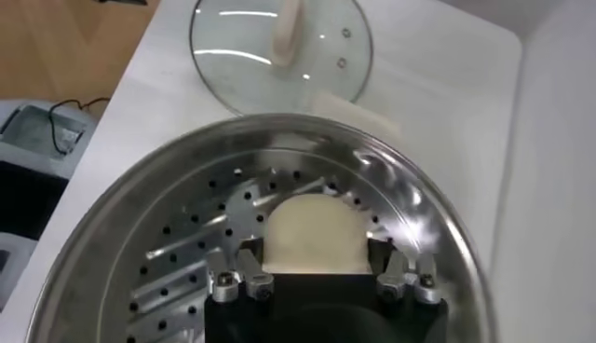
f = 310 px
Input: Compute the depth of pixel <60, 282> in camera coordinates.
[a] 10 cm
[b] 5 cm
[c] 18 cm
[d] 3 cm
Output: c
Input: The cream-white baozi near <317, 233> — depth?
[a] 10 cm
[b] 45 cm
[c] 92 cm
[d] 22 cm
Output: d
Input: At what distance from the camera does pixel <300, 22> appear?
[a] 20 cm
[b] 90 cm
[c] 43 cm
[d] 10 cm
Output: c
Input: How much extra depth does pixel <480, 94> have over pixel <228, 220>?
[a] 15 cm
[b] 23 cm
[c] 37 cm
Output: b
